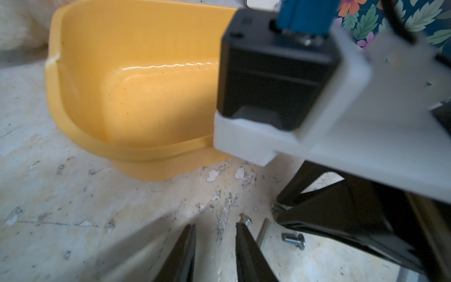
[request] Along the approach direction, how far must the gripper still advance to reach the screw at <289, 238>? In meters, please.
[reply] 0.023 m more.
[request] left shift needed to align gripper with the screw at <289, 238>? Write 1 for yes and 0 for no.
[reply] 0
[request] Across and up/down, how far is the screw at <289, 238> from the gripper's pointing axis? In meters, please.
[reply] Move 0.060 m to the right and 0.043 m down.
